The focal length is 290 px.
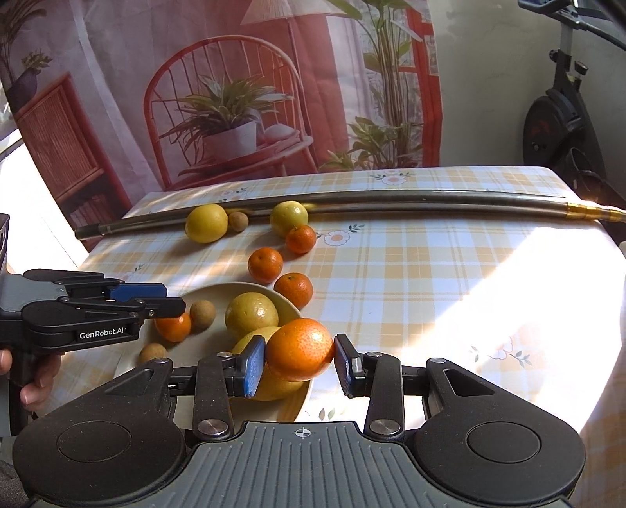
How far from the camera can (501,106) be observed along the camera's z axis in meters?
0.935

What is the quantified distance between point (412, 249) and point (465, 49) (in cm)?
122.5

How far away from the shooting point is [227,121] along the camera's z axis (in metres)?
0.645

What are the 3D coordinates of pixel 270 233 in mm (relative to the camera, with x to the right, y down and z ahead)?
(-40, -54, 389)

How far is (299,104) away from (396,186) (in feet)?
1.468

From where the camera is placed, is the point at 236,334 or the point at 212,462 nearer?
the point at 212,462

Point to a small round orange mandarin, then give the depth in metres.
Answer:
(299, 349), 0.129 metres

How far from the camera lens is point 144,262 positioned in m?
0.414

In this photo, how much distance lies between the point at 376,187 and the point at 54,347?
0.431 meters

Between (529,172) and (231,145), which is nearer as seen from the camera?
(529,172)

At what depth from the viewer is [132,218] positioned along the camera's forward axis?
1.616 feet

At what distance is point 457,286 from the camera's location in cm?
25.7

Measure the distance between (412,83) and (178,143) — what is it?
71.3cm

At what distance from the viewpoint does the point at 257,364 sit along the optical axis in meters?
0.115

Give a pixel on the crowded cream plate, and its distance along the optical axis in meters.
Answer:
(290, 309), 0.251 meters

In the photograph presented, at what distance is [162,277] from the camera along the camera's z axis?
0.374 metres

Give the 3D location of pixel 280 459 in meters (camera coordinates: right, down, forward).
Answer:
(-0.004, 0.037, 0.049)

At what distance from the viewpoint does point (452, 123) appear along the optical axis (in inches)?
42.40

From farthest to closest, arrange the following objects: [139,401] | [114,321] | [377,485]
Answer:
[114,321] > [139,401] > [377,485]
